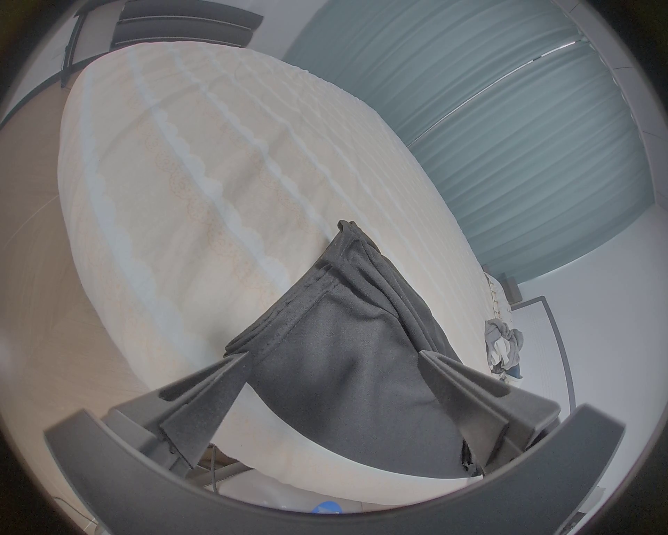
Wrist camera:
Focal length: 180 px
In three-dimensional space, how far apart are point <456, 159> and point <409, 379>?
168.6cm
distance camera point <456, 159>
116.0cm
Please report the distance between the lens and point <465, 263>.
71.7cm
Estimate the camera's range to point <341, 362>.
13.0cm
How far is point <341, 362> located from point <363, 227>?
17.1cm
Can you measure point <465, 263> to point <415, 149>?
111.8cm
